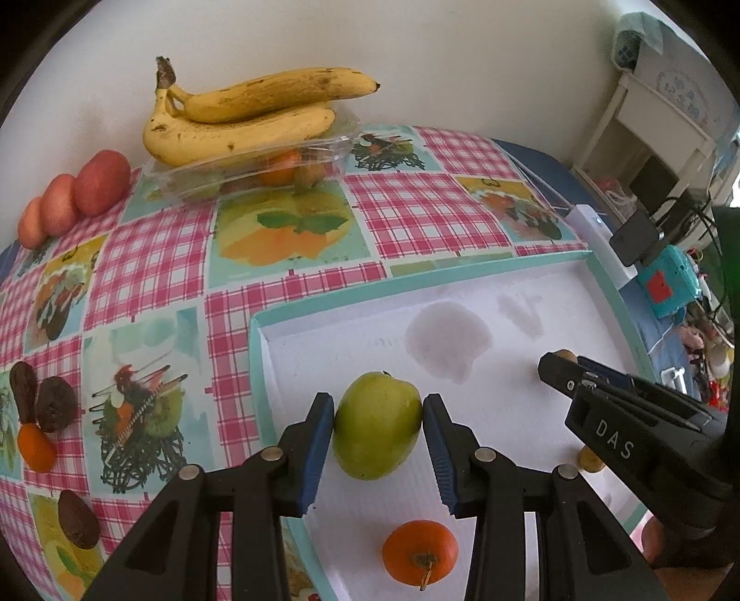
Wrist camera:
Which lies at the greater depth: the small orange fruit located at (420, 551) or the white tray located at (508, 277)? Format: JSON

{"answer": "white tray"}

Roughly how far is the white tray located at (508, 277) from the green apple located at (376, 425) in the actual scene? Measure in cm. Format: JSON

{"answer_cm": 15.2}

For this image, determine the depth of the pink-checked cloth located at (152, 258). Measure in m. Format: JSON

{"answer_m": 0.169}

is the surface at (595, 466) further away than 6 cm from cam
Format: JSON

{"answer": true}

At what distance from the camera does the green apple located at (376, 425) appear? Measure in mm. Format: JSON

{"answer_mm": 107}

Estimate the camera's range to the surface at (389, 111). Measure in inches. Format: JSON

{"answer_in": 11.9}

